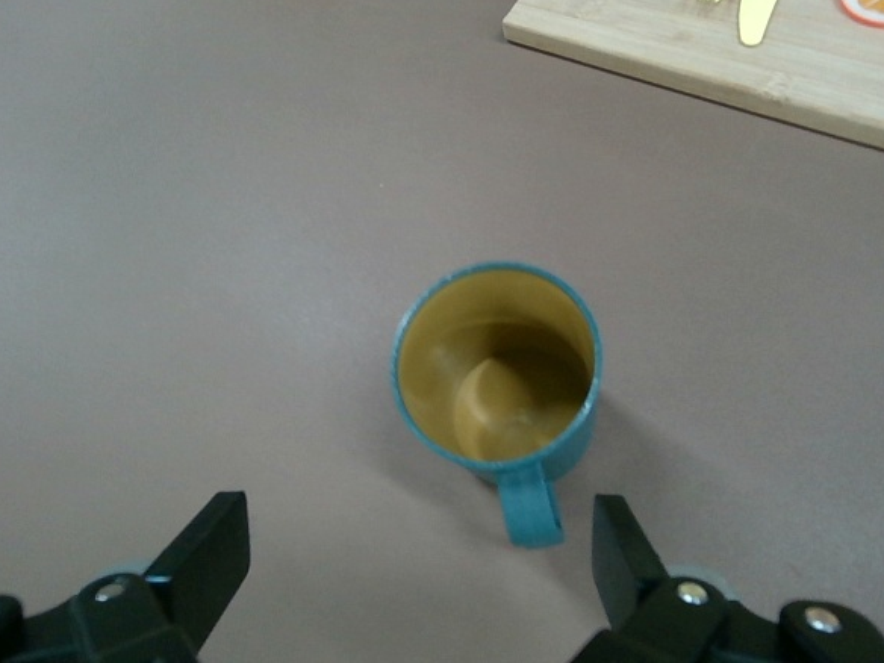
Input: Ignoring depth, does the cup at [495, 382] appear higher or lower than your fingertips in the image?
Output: The cup at [495, 382] is higher in the image.
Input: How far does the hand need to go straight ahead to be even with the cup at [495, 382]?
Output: The cup at [495, 382]: 159 mm.
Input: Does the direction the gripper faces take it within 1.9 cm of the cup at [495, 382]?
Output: No.
